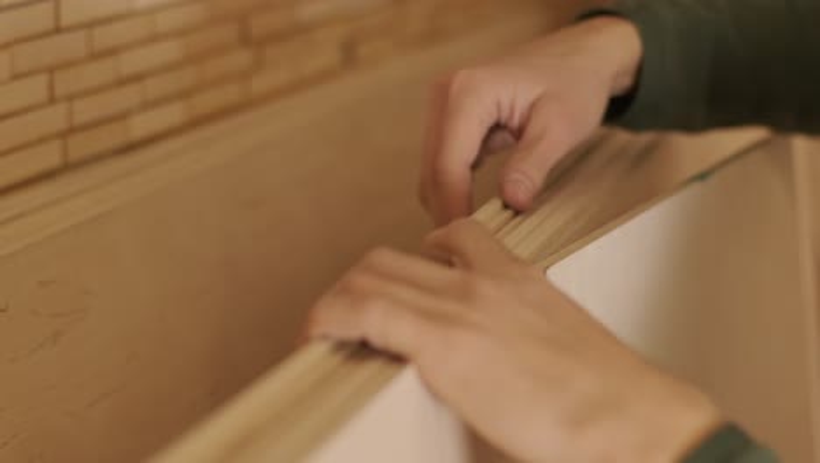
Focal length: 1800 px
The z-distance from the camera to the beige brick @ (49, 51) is one hundred forty-one centimetres.
